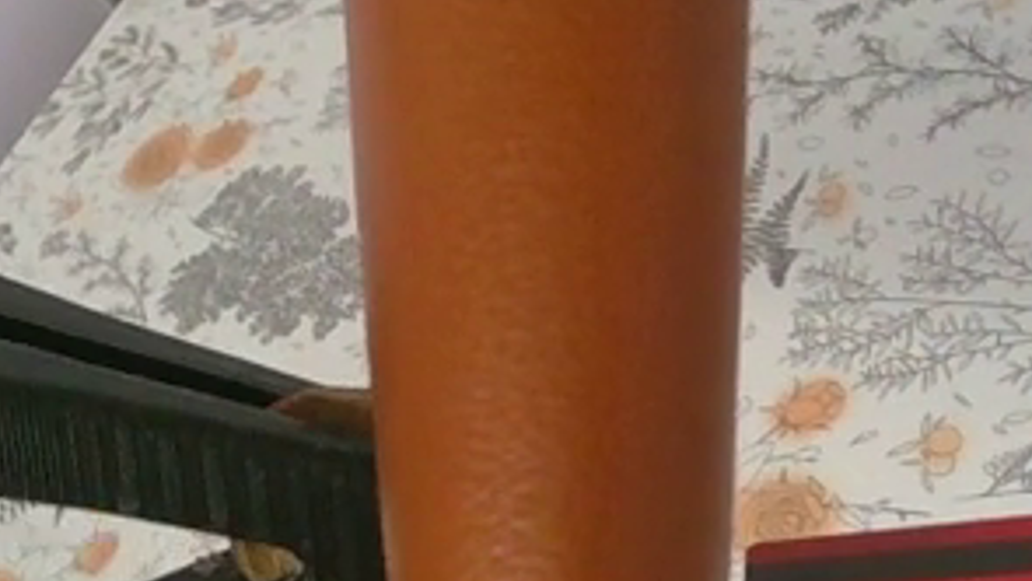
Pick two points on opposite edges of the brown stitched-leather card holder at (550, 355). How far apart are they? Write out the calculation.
Real size ≈ 1.6 cm
Opposite edges: (369, 318), (736, 318)
Size in pixels = 736 - 369 = 367 px
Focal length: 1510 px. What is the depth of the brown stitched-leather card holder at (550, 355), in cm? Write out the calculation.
Distance = focal length * real size / size in pixels = 1510 * 1.6 / 367 = 6.6 cm
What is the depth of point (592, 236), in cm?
6.1
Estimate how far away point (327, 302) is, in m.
0.599
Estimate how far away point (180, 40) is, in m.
0.779
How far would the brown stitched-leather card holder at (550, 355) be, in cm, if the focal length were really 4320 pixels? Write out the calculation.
Distance = focal length * real size / size in pixels = 4320 * 1.6 / 367 = 18.8 cm
